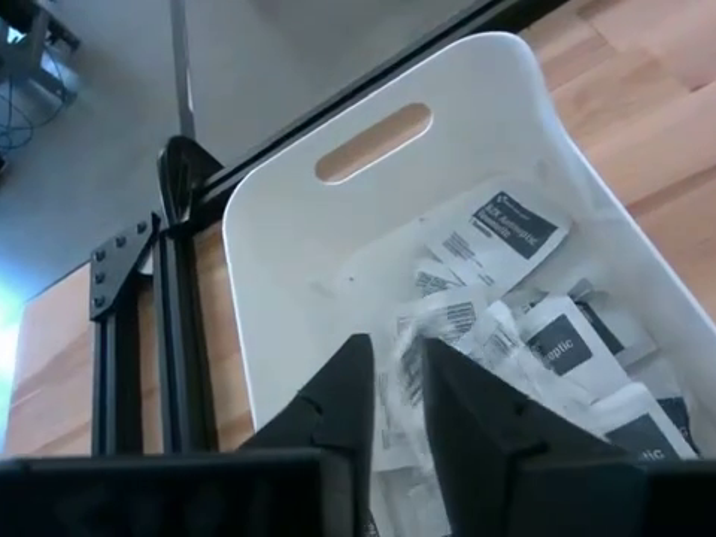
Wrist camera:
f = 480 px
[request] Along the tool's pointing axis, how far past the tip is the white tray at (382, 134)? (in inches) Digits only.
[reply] 5.0
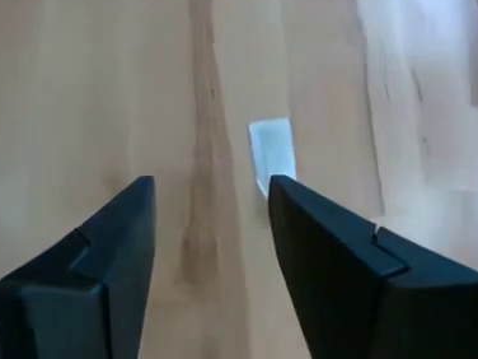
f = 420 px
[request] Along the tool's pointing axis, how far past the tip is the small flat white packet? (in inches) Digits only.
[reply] 4.1
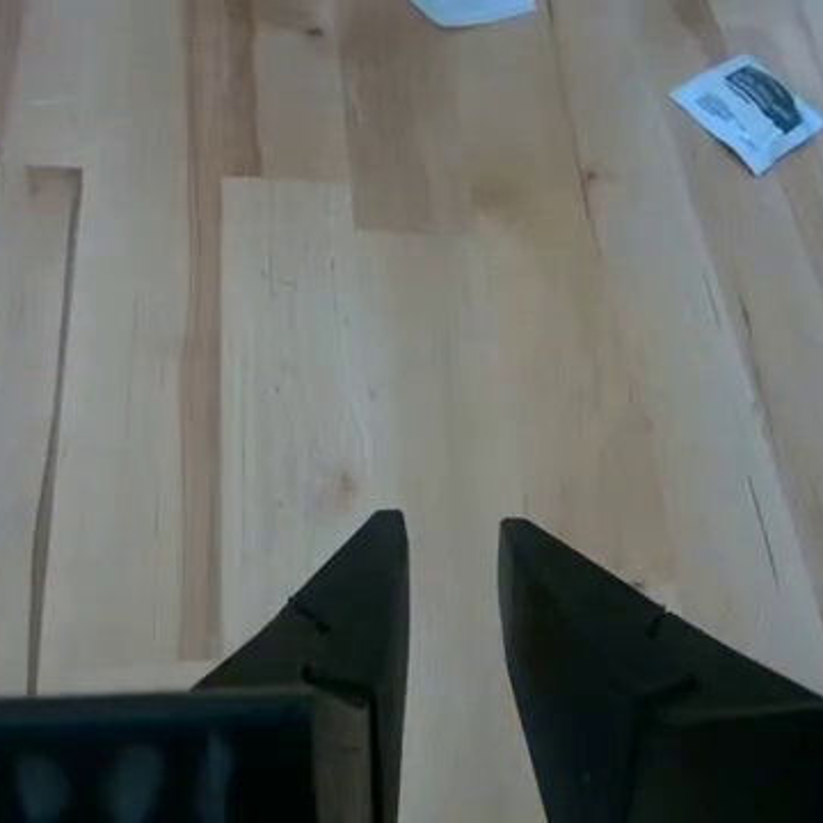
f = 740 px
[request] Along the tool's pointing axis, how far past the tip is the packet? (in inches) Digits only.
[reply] 9.4
